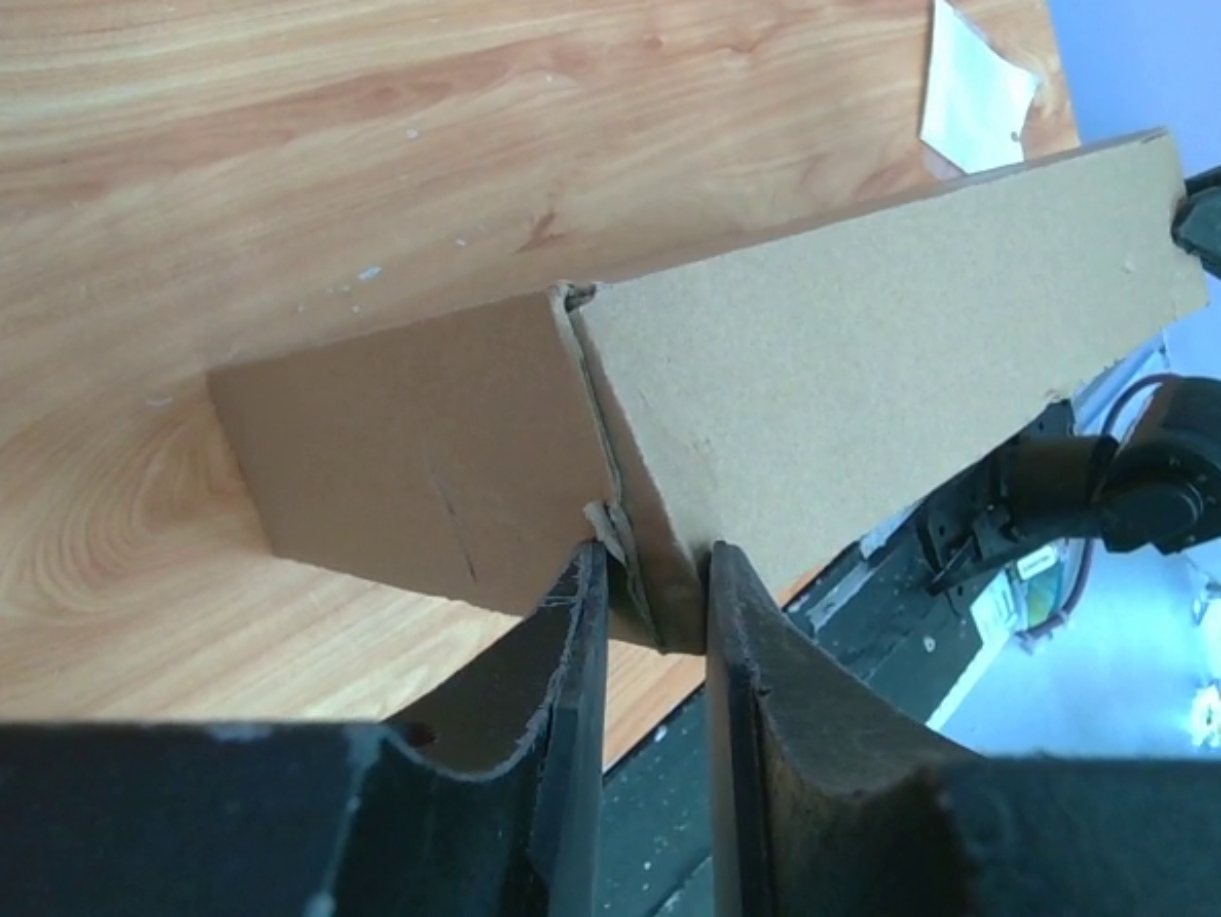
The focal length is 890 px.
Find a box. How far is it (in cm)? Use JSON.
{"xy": [736, 397], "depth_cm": 15.2}
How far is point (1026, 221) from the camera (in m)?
0.22
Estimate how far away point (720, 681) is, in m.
0.10
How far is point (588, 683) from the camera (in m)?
0.10
